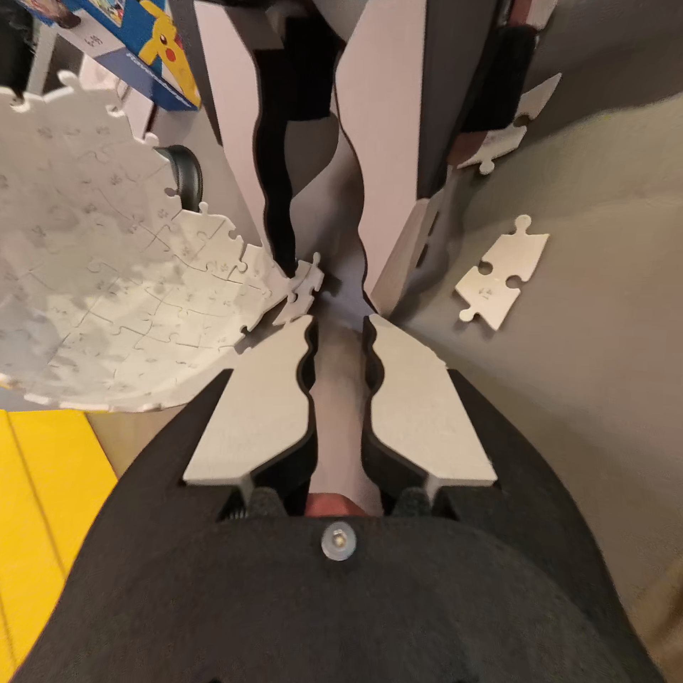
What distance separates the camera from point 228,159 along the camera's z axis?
11.7cm

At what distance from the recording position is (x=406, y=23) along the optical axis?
0.061 metres

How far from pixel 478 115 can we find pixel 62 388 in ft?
0.578

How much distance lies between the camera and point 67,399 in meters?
0.107

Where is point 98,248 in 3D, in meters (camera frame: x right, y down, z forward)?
(-0.127, -0.049, 0.150)

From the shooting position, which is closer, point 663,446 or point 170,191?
point 663,446

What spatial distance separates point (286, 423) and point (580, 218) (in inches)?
5.08

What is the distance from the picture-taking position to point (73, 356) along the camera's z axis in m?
0.132

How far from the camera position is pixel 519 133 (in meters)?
0.118

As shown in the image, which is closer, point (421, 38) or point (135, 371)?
point (421, 38)

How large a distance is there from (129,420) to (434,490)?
0.883ft

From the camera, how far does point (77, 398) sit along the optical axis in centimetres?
11.2

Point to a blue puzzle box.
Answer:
[159, 48]

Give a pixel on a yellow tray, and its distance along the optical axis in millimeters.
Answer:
(37,517), 188 millimeters

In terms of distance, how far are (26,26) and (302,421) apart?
1.795 m

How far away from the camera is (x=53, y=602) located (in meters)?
0.161

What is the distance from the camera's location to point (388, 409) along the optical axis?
0.079 metres

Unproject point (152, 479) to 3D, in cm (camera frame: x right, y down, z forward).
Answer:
(-4.1, 3.0, 6.2)

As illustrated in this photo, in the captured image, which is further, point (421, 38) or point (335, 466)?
point (335, 466)
